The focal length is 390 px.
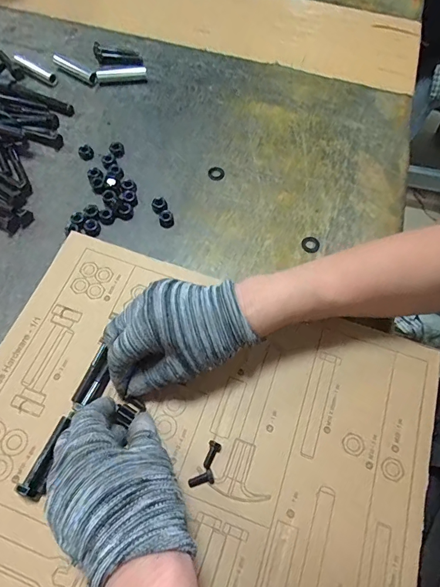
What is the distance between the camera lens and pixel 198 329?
0.956 ft

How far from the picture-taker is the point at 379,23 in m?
0.611

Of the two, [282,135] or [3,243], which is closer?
[3,243]

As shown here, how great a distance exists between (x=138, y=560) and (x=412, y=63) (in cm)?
67.8

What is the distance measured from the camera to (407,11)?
2.069 ft

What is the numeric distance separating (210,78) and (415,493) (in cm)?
53.2

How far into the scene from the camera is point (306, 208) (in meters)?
0.441

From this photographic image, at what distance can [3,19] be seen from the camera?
0.591 meters

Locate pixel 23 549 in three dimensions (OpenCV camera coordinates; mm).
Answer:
(-142, 185, 283)

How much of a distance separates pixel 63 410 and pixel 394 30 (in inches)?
27.21

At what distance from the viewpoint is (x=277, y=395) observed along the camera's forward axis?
0.338 m

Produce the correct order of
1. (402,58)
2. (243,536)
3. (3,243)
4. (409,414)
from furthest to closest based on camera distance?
1. (402,58)
2. (3,243)
3. (409,414)
4. (243,536)

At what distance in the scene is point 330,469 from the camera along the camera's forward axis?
311mm

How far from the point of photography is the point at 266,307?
30.2 cm

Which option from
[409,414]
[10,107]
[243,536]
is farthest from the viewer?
[10,107]

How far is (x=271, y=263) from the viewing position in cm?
40.9

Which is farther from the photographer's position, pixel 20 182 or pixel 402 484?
pixel 20 182

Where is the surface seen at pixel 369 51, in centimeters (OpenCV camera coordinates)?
(21.4, -34.8, 56.1)

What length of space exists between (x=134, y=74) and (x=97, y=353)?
38.6cm

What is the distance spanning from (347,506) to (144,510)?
0.536 feet

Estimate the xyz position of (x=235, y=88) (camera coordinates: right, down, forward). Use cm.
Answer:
(2.1, -28.0, 53.4)

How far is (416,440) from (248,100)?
1.474ft

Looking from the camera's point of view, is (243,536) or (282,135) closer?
(243,536)
